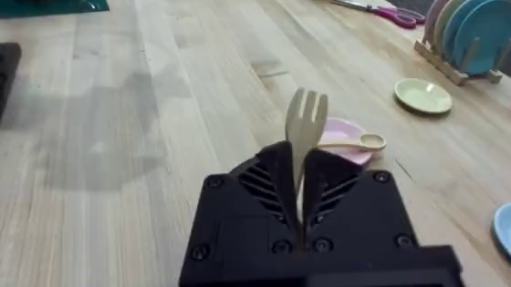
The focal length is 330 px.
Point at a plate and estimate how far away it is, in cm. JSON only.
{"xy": [422, 95], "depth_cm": 47.3}
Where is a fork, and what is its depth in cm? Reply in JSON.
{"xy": [305, 127], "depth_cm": 19.6}
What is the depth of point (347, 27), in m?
0.64
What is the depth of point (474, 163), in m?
0.38
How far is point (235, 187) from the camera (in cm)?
15.5
